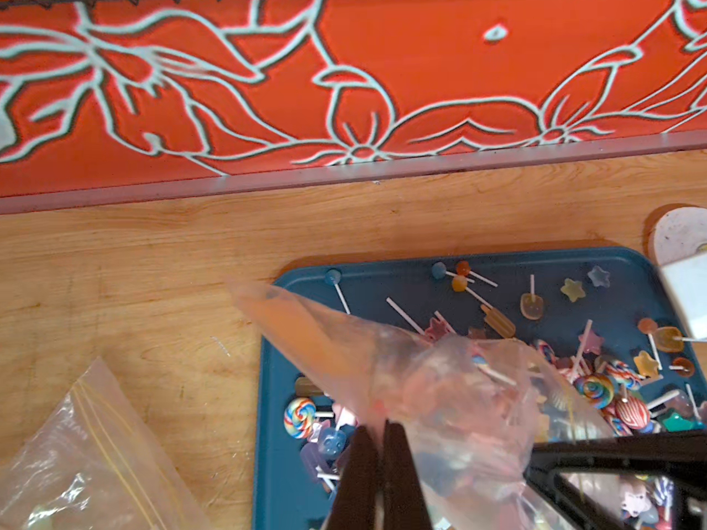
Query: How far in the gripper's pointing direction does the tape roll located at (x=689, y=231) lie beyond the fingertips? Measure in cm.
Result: 28.3 cm
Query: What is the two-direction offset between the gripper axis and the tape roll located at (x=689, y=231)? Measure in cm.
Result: right: 32.9 cm, then down: 8.5 cm
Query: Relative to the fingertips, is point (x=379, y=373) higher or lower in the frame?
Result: higher
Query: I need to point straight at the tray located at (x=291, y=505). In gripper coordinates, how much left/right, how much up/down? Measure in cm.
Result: left: 6.2 cm, then down: 20.9 cm
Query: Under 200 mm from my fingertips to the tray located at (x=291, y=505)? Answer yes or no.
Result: no
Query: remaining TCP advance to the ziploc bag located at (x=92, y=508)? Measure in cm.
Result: 9.7 cm
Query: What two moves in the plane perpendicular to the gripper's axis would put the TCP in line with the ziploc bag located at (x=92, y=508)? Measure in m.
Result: left: 0.208 m, then down: 0.206 m
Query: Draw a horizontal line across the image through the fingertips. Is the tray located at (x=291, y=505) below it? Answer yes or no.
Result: yes
